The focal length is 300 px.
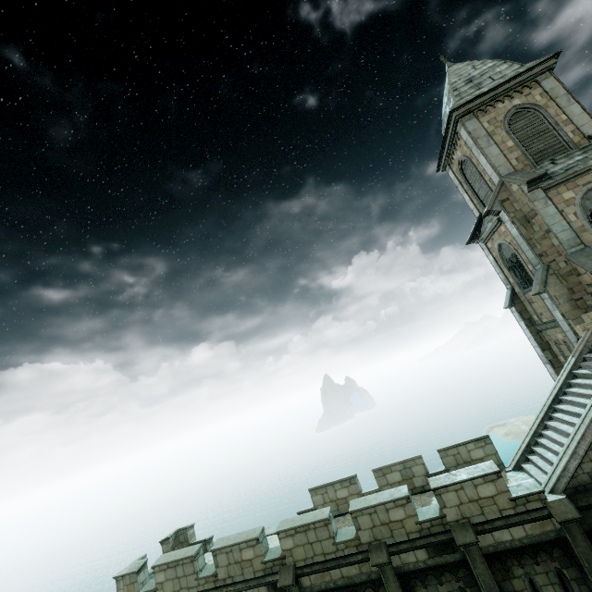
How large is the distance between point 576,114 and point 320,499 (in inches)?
912

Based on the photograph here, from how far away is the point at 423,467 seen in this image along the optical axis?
1312cm

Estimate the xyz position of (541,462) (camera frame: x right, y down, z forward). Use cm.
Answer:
(900, 609, 1085)

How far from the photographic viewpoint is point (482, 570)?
914 centimetres

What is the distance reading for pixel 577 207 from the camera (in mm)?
13664

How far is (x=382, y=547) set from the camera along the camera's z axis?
32.8 ft

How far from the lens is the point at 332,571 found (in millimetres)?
10430

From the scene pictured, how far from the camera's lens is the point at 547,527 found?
8922 mm

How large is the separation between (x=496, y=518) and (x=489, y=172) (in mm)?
16253

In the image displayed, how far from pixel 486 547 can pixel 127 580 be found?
14.4 metres

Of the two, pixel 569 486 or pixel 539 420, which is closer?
pixel 569 486

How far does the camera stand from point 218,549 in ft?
38.6

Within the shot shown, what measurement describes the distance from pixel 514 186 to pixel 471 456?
1311 cm

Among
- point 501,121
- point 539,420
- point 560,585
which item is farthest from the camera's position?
point 501,121

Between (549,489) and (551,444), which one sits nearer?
(549,489)

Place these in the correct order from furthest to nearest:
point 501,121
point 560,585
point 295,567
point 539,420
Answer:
point 501,121, point 539,420, point 295,567, point 560,585

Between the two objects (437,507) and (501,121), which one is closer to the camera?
(437,507)

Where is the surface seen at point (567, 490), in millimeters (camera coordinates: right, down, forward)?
(8348, 5987, 9102)

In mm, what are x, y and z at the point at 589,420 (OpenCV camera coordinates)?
(9310, 3944, 9383)

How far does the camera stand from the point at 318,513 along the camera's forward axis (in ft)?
36.8

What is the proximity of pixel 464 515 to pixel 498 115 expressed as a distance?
63.4 feet

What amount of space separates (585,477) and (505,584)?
4.10 metres

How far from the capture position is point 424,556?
9703 mm
